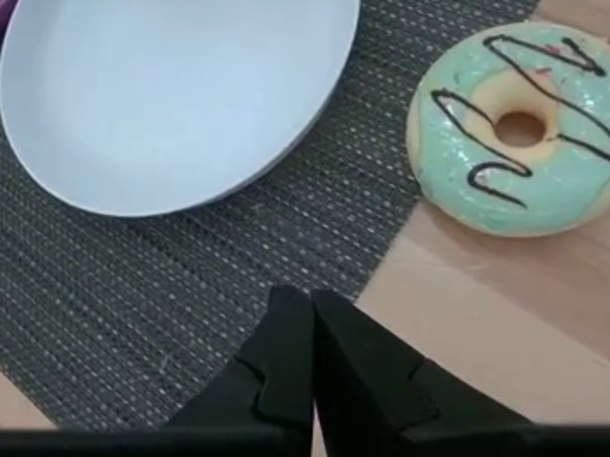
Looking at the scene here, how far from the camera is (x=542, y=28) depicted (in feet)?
0.70

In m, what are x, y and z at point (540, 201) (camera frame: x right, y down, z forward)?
(0.081, -0.009, 0.201)

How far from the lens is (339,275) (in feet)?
0.79

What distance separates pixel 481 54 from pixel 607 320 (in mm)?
108

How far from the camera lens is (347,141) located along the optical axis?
255mm

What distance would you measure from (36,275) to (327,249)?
0.15 meters

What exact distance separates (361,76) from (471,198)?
0.285ft

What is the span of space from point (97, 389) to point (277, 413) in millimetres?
222

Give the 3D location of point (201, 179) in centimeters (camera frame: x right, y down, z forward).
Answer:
(-4.9, -2.3, 26.1)

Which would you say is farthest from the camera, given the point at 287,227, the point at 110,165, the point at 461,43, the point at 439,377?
the point at 110,165

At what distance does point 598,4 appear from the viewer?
0.24 m

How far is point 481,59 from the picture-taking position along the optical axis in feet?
0.71

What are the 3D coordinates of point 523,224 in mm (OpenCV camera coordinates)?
(76, -2, 205)

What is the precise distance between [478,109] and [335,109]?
0.227 feet

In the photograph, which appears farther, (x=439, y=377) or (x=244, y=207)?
(x=244, y=207)

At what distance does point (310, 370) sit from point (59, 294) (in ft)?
0.77

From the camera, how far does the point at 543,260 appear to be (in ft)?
0.73

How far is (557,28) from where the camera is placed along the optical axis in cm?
21.4

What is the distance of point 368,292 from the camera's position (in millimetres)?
235

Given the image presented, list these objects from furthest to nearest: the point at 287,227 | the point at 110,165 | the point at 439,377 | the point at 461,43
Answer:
the point at 110,165
the point at 287,227
the point at 461,43
the point at 439,377

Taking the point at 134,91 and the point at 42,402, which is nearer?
the point at 42,402

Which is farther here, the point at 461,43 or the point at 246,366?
the point at 461,43

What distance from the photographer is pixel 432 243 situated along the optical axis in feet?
0.77
